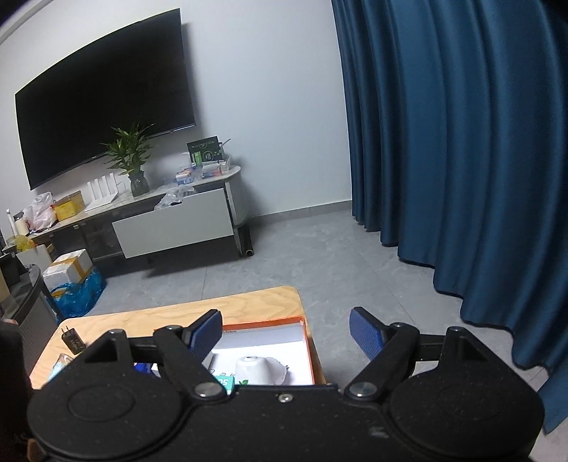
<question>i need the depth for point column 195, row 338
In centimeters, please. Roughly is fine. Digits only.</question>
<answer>9</answer>
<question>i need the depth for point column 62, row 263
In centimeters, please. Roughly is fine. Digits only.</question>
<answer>113</answer>
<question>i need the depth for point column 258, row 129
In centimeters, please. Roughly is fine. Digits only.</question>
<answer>153</answer>
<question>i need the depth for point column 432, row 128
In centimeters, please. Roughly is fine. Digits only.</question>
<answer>83</answer>
